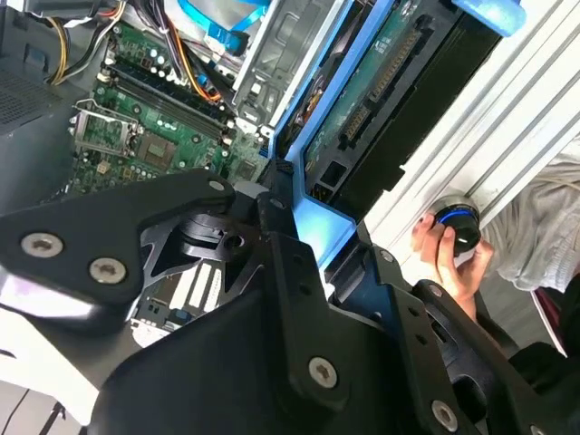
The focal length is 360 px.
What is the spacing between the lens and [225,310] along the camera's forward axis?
7.5 centimetres

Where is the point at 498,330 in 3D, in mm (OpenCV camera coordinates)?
(407, 221, 689)

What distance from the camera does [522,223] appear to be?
732 mm

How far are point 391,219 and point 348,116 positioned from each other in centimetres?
41.4

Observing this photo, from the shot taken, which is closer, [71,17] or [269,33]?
[269,33]

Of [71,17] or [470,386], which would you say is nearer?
[470,386]

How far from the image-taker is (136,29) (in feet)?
1.255

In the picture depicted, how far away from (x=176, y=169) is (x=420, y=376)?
0.434 meters

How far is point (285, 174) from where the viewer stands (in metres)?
0.145

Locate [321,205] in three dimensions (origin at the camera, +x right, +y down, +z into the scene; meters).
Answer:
(0.012, -0.004, 0.126)

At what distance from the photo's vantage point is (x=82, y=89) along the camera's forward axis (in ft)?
1.379

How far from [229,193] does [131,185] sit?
1.08 inches

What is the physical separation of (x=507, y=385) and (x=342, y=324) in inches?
1.71

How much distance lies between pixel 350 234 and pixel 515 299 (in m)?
1.986

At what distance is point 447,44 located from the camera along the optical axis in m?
0.102

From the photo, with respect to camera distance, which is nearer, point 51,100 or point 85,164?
point 51,100

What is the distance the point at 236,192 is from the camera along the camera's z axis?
115 mm

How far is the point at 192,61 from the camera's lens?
1.143ft

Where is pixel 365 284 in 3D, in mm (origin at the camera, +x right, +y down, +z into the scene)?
(25, 22, 115)

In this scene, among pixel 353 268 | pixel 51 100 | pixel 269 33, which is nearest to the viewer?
pixel 353 268

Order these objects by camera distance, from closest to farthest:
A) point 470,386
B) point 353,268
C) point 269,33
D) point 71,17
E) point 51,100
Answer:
point 470,386 → point 353,268 → point 269,33 → point 71,17 → point 51,100

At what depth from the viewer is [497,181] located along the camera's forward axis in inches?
18.87

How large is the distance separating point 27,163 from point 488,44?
16.17 inches
